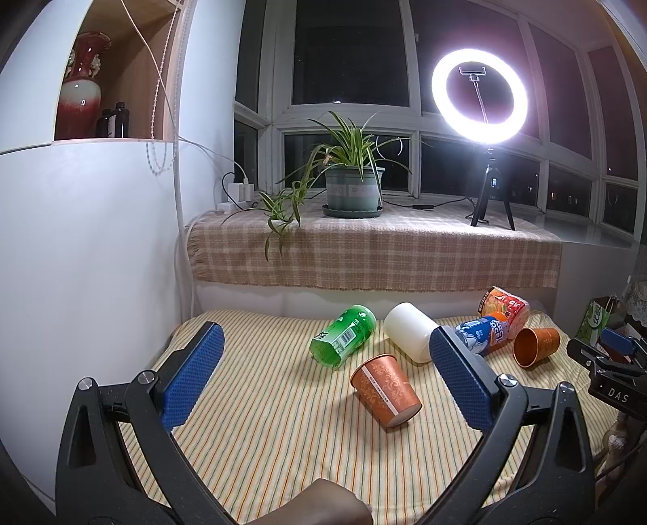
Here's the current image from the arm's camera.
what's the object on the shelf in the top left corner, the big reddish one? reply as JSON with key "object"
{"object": "vase"}
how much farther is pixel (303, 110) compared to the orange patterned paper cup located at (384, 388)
Estimated 31.1 in.
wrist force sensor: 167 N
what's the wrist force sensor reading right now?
167 N
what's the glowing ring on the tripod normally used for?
lighting for photos or video
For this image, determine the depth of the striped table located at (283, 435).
The depth is 9.7 in.
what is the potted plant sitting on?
a checked cloth on the windowsill
